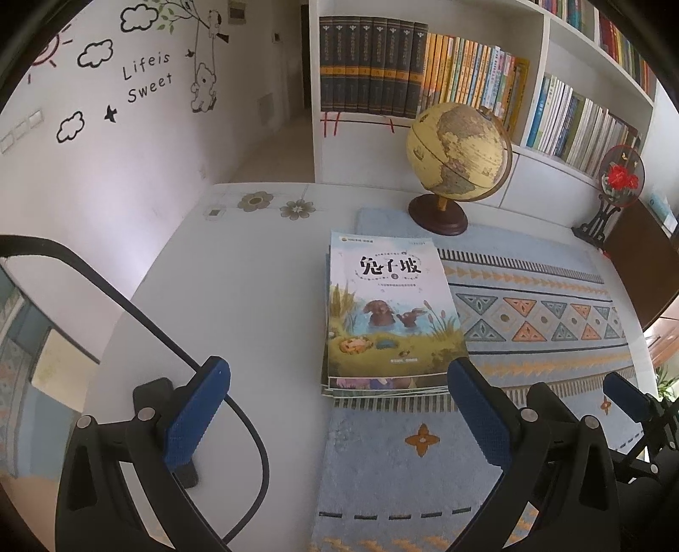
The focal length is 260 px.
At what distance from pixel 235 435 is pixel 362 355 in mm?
187

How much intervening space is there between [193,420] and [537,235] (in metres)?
0.745

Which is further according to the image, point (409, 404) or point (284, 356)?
point (284, 356)

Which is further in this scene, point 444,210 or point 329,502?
point 444,210

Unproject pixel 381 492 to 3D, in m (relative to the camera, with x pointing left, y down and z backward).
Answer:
(-0.051, 0.238, -0.223)

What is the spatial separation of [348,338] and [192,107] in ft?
6.341

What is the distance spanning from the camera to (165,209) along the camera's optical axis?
1.372 meters

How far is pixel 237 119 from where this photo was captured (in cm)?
192.9

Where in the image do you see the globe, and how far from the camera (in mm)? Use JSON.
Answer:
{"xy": [458, 153], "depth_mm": 339}

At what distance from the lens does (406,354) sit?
0.276 meters

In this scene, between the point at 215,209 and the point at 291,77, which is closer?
the point at 215,209

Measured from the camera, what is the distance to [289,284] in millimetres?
416

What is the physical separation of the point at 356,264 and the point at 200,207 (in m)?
0.458

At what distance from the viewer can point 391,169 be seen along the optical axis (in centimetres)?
56.0

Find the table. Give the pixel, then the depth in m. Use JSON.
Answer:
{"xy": [238, 306], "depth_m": 0.387}

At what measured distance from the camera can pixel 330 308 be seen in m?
0.306

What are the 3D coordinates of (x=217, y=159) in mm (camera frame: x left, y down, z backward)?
(989, -1024, -1826)

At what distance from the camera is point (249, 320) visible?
1.219 feet

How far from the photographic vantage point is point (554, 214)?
1.786 feet
